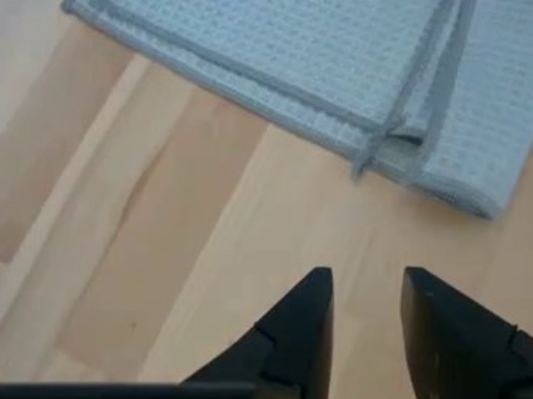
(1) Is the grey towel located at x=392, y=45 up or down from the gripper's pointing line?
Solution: You'd move up.
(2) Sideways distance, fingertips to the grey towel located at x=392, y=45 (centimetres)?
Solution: 3.2 cm right.
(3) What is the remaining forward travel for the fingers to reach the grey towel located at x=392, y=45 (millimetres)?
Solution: 200 mm from the fingertips.
